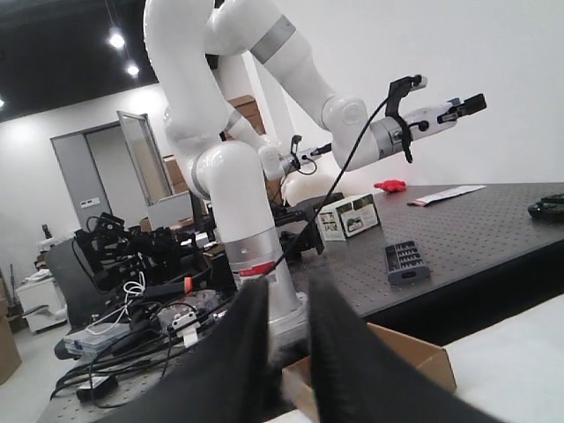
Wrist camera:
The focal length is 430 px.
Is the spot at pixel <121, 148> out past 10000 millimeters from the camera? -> No
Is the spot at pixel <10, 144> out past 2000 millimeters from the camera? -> Yes
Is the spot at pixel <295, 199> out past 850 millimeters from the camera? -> Yes
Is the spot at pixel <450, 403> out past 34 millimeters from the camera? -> Yes
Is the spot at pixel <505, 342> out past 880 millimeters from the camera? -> No
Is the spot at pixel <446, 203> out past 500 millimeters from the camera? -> Yes
